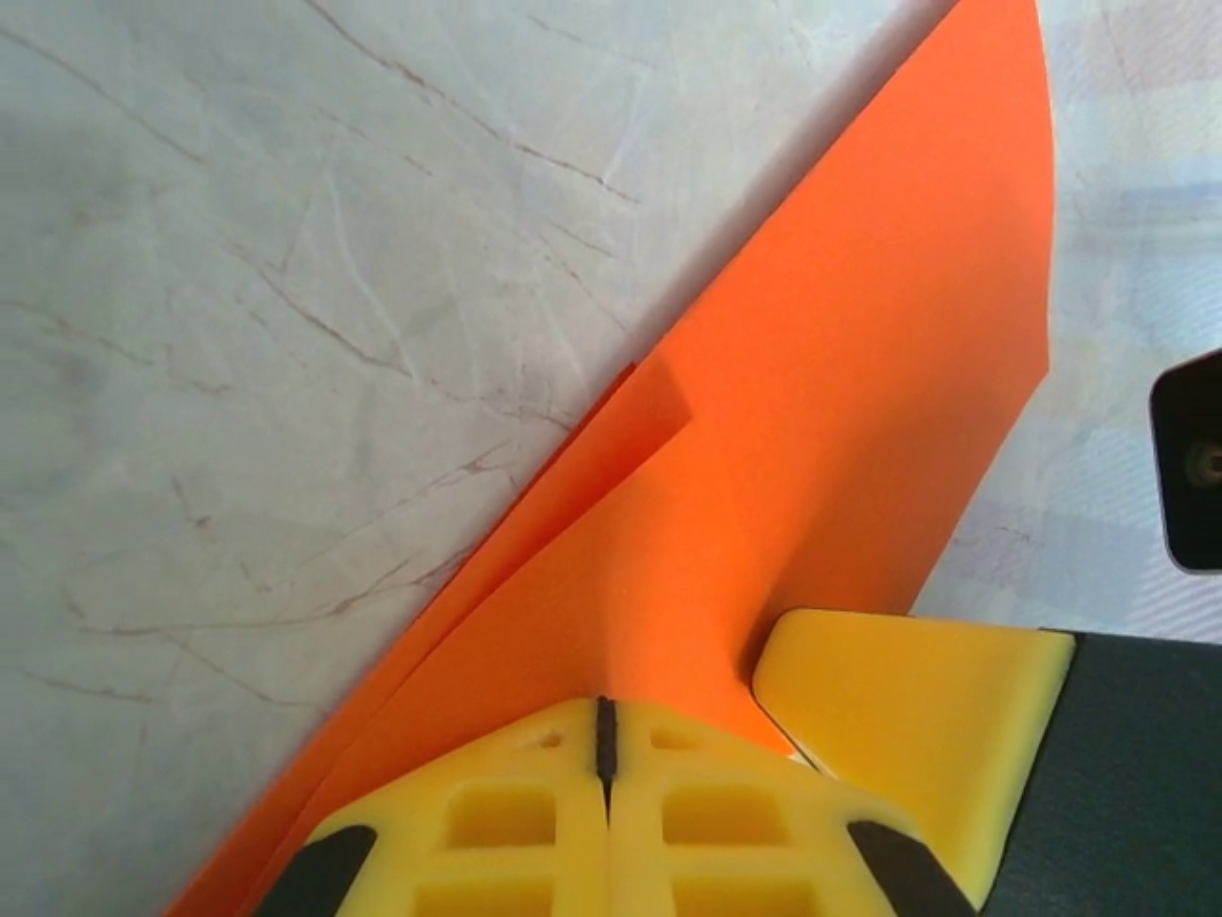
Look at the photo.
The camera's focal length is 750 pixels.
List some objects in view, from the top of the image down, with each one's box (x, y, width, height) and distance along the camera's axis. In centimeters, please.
orange paper sheet: [172, 0, 880, 917]; 11.6 cm
black plastic part: [1149, 350, 73, 221]; 14.8 cm
black plastic part: [983, 634, 239, 283]; 8.7 cm

